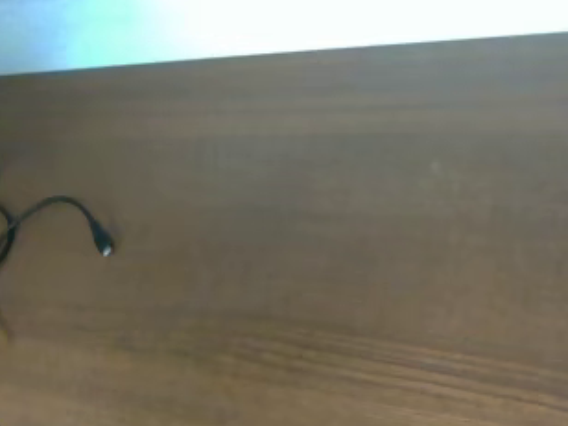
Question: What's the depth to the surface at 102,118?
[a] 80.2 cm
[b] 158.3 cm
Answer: a

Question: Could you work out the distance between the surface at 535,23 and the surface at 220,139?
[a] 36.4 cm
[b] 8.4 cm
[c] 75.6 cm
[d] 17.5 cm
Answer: a

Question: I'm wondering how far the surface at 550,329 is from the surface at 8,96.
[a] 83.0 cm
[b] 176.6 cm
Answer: a

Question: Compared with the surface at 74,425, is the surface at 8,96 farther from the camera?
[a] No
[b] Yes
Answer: b

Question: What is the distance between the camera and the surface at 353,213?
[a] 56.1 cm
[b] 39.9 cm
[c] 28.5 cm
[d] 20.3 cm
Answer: a

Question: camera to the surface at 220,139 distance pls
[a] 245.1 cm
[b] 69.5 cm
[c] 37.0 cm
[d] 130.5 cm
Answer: b

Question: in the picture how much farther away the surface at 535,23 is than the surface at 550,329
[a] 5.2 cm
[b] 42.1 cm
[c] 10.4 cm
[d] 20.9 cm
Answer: d

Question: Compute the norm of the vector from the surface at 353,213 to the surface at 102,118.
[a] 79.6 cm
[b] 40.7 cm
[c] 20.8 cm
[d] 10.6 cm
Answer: b

